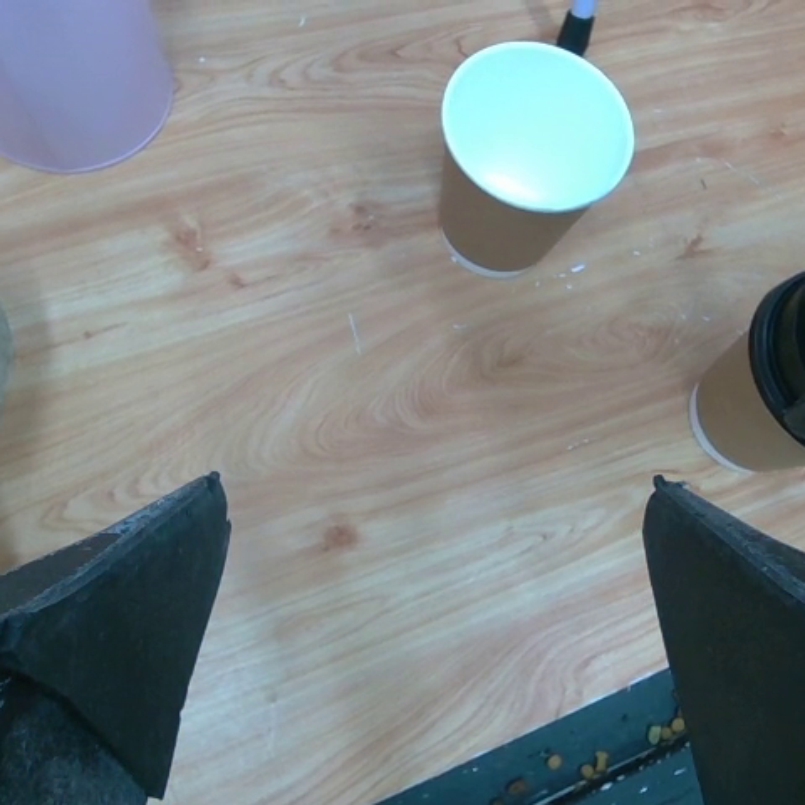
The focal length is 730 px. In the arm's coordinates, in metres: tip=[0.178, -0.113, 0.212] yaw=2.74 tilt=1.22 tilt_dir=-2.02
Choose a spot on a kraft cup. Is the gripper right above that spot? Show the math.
Kraft cup: pixel (535, 116)
Where the gripper would land: (374, 582)
Gap right in the picture: about 0.059 m
Gap up in the picture: about 0.197 m
Picture right, in the arm's axes = (cos(yaw), sin(yaw)) = (cos(2.74), sin(2.74)) = (-0.920, 0.391)
Picture up, in the arm's axes = (-sin(yaw), cos(yaw)) = (-0.391, -0.920)
Move = gap right * picture right + gap up * picture up = 0.059 * (-0.920, 0.391) + 0.197 * (-0.391, -0.920) = (-0.131, -0.158) m
Goal = tip + move = (0.178, -0.113) + (-0.131, -0.158) = (0.047, -0.271) m
Distance to move = sqrt((-0.131)^2 + (-0.158)^2) = 0.205 m
Lined up (within 0.02 m)? 0.205 >= 0.02, so no
